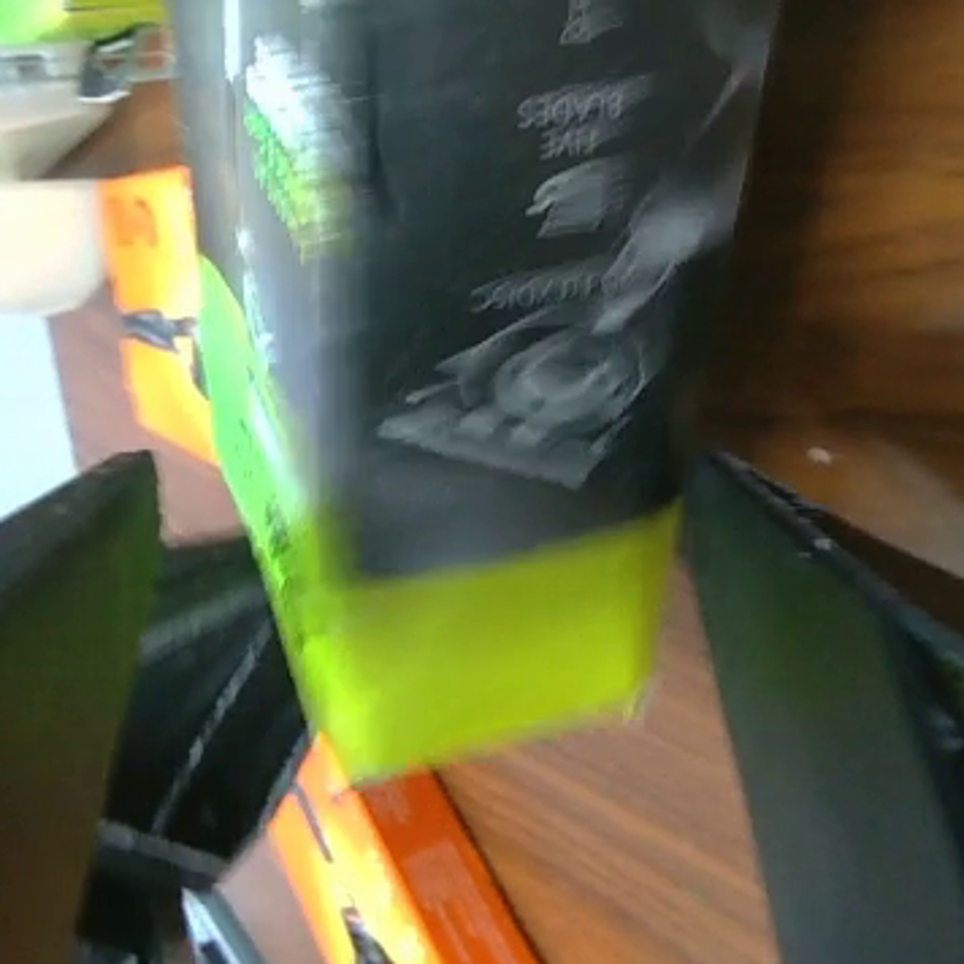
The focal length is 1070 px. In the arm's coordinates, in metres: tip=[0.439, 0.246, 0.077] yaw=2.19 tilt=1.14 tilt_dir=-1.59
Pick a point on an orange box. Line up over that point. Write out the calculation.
Orange box: pixel (396, 892)
Spot straight below the gripper: (734, 401)
Gap right in the picture ≈ -0.088 m
Gap up in the picture ≈ -0.168 m
Picture right, in the arm's axes = (cos(yaw), sin(yaw)) = (cos(2.19), sin(2.19)) = (-0.580, 0.814)
Picture up, in the arm's axes = (-sin(yaw), cos(yaw)) = (-0.814, -0.580)
Move = gap right · picture right + gap up · picture up = -0.088 · (-0.580, 0.814) + (-0.168) · (-0.814, -0.580) = (0.188, 0.026) m
Target = tip + move = (0.439, 0.246) + (0.188, 0.026) = (0.627, 0.272) m
Distance to move = √(0.188² + 0.026²) = 0.190 m
Lined up to begin with (within 0.02 m)? 0.190 ≥ 0.02, so no
